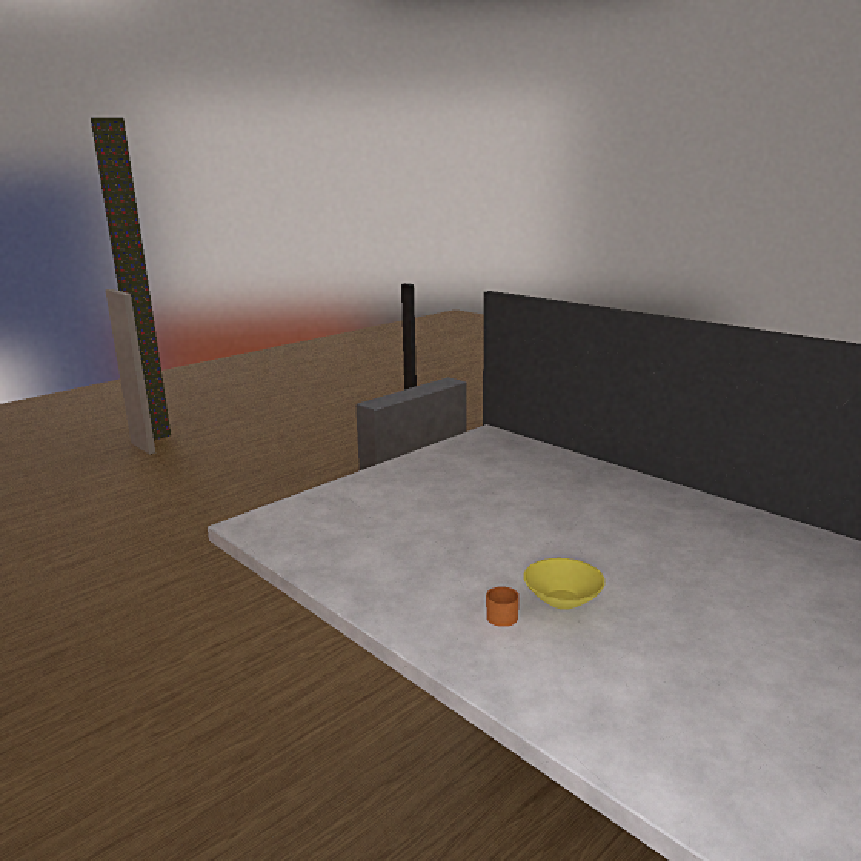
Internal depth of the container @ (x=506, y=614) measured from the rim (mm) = 30
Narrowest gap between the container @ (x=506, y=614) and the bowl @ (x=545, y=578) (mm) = 18
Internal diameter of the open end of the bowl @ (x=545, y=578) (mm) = 105
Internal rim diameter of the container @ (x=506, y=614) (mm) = 39
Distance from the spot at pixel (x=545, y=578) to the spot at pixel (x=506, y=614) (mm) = 109
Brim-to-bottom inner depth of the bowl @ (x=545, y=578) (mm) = 33
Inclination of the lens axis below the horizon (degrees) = 20
